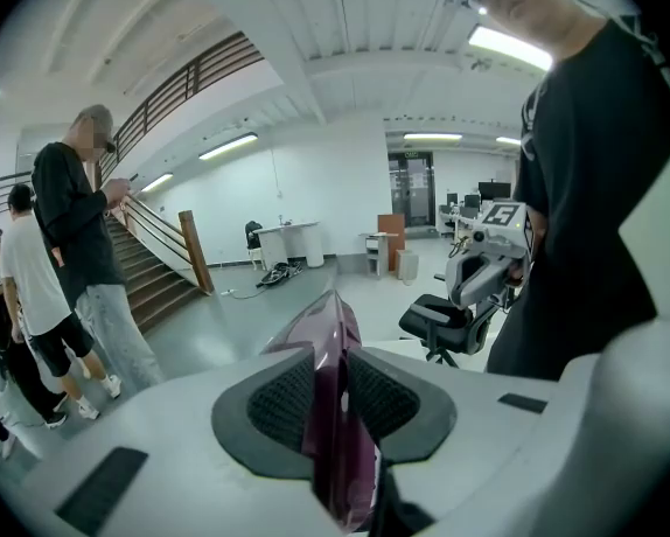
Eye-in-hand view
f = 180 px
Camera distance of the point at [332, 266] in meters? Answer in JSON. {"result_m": 2.89}
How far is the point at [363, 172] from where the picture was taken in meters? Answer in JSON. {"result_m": 2.69}
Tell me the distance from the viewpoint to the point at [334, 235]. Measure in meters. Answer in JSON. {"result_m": 3.12}
